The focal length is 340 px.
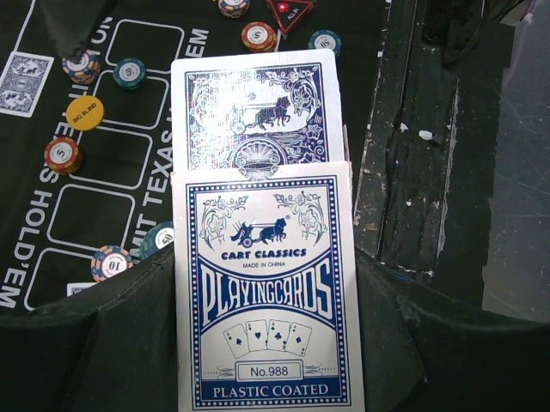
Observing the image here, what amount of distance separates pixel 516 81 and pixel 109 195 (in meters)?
0.529

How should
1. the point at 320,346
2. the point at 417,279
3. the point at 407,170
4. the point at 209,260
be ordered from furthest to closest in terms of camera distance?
1. the point at 407,170
2. the point at 417,279
3. the point at 209,260
4. the point at 320,346

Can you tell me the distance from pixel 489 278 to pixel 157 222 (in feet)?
1.259

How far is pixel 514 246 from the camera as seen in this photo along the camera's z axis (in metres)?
0.382

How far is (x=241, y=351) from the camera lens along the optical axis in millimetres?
114

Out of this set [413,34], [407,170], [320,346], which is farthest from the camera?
[413,34]

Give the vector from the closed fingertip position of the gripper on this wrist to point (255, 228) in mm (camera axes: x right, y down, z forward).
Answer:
(-3, -11, -30)

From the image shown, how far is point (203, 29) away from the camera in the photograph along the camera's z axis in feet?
1.462

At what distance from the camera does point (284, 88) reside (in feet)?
0.418

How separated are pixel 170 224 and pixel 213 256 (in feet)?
0.860

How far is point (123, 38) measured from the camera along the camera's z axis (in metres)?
0.445

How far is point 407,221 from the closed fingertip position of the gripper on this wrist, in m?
0.294

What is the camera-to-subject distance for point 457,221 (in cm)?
38.9

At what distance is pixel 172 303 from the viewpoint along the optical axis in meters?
0.081

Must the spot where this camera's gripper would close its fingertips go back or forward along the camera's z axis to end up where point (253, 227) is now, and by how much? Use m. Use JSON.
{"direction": "back", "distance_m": 0.030}

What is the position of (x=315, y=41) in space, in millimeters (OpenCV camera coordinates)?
(59, -211, 422)

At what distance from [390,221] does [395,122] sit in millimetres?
129

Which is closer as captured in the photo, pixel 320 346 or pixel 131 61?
pixel 320 346

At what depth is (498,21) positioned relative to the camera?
0.445 metres

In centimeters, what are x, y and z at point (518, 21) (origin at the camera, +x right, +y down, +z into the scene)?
(33.3, -25.0, 44.4)

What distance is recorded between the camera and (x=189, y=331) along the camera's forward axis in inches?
2.10

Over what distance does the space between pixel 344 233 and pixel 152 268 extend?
6.5 cm

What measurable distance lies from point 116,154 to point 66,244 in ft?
0.397

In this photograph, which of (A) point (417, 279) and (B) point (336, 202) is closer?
(B) point (336, 202)

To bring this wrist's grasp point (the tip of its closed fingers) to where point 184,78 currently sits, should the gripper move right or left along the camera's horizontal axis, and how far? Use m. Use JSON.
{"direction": "left", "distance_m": 0.031}

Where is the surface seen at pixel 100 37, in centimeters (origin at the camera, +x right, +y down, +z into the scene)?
(-22.5, -23.0, 44.6)

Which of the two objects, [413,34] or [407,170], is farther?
[413,34]
